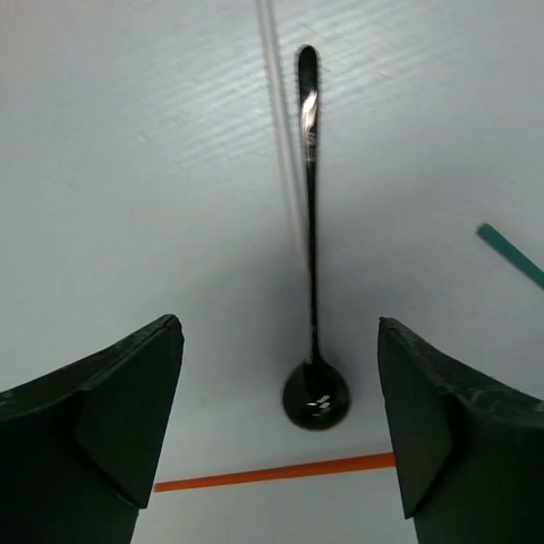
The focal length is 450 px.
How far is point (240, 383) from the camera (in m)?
0.26
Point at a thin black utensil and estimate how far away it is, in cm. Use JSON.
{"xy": [316, 396], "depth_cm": 24.9}
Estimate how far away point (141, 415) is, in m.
0.11
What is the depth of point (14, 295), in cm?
25.4
